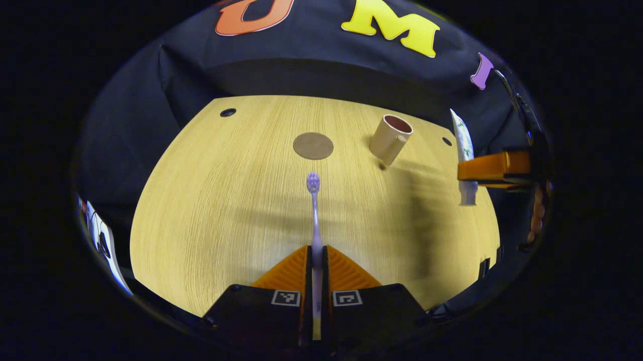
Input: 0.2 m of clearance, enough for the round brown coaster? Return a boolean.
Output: true
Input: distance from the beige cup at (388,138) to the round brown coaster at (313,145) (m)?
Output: 0.164 m
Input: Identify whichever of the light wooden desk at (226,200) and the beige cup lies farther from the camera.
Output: the beige cup
